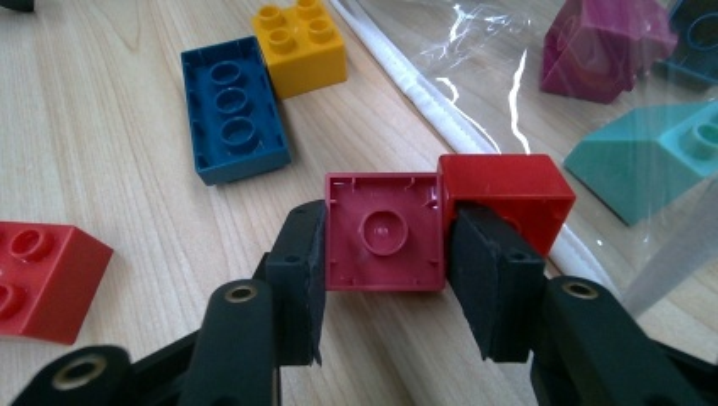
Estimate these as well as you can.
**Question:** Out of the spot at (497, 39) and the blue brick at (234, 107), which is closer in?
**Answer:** the blue brick at (234, 107)

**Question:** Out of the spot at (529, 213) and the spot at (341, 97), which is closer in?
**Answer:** the spot at (529, 213)

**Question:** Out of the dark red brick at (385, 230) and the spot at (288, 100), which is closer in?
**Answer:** the dark red brick at (385, 230)

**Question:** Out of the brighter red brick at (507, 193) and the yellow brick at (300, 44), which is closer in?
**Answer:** the brighter red brick

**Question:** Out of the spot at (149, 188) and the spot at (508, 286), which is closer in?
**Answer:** the spot at (508, 286)

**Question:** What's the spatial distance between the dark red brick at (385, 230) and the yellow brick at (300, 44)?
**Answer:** 9.1 centimeters

